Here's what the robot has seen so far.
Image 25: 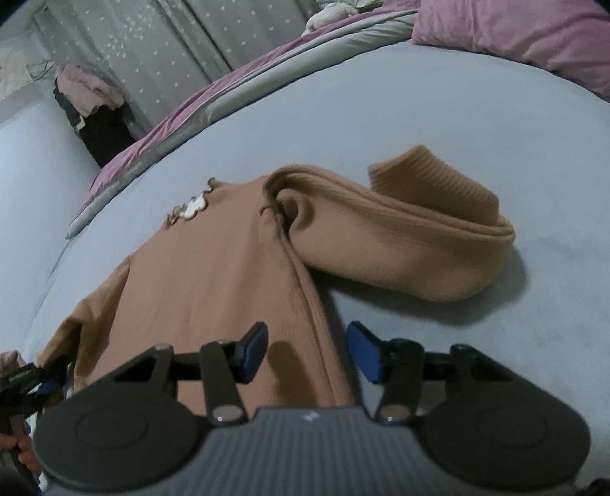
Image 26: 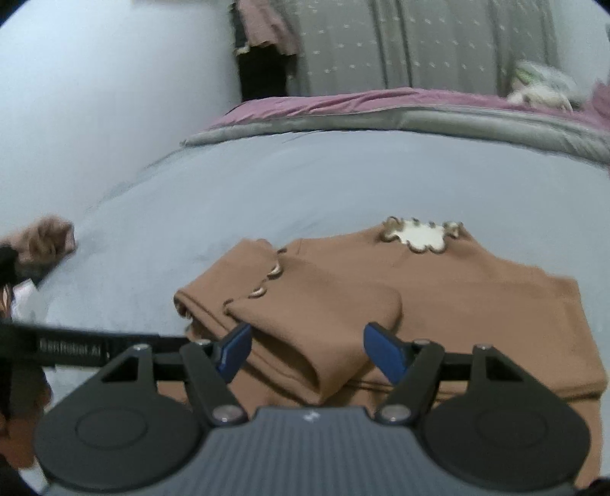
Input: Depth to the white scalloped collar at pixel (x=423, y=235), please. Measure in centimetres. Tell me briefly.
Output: Depth: 31.2 cm.
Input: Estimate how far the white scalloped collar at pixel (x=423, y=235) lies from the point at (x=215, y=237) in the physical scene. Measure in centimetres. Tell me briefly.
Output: Estimated: 29.5 cm.
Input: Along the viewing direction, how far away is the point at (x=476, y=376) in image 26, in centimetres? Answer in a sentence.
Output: It's 6.6 cm away.
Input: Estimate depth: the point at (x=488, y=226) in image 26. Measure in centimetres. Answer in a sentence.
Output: The camera is 32.6 cm from the point at (x=488, y=226) in image 26.
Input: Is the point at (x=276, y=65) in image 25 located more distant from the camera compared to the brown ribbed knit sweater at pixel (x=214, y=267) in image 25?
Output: yes
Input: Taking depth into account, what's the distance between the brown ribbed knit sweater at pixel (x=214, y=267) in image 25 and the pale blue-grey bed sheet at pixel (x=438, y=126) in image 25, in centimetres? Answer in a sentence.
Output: I get 27.8 cm.
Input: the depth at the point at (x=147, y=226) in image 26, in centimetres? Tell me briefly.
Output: Estimated at 51.1 cm.
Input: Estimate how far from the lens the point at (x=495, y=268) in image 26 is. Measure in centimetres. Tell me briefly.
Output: About 25.0 cm from the camera.
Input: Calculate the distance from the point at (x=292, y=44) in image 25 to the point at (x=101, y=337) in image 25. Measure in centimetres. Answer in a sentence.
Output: My estimate is 90.2 cm.
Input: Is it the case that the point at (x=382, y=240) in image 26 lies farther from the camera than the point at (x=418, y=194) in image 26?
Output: no
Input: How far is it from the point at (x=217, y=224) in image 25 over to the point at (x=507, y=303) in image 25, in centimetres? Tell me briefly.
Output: About 28.9 cm, straight-line.
